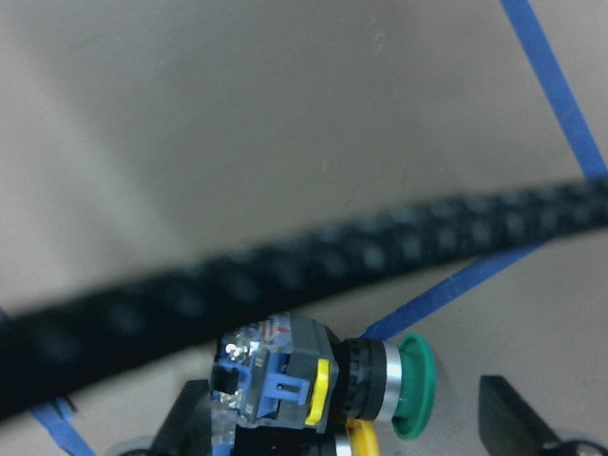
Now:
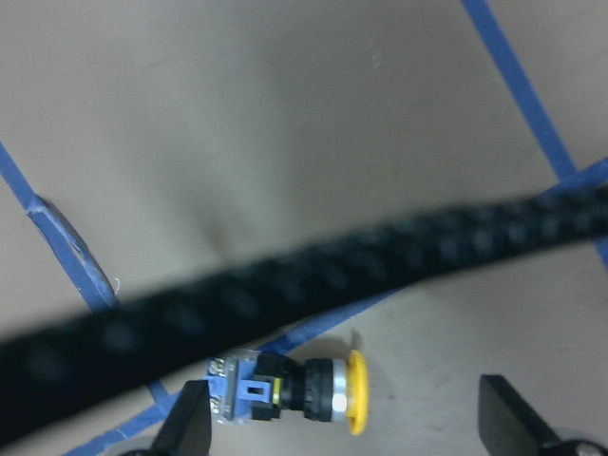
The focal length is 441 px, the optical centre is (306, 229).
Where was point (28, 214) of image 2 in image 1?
out of view
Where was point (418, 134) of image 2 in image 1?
[431, 135]
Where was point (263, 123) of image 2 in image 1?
[235, 123]
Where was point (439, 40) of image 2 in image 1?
[456, 16]
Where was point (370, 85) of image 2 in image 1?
[372, 72]
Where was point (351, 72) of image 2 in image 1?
[347, 56]
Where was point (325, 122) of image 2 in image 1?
[316, 121]
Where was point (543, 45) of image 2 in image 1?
[576, 24]
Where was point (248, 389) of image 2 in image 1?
moved
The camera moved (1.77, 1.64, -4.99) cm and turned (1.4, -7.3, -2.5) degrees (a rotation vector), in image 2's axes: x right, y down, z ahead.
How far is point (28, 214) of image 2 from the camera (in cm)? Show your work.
Same point in image 1: out of view, so can't triangulate
Depth by eye ≈ 23.1 cm
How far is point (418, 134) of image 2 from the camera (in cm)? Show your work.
Same point in image 1: (431, 135)
Lens distortion: small
Without the rotation = (431, 135) rotated by (-1.4, 7.3, 2.5) degrees = (498, 149)
Shift in x = 498 - 418 = 80 px
Pixels from centre = 498 - 306 = 192 px
Depth = (focal length × move right - pixels from centre × move ahead) / shift = (441 × 1.77 - 192 × (-4.99)) / 80 = (780.57 - (-958.08)) / 80 = 1738.65 / 80 = 21.7 cm
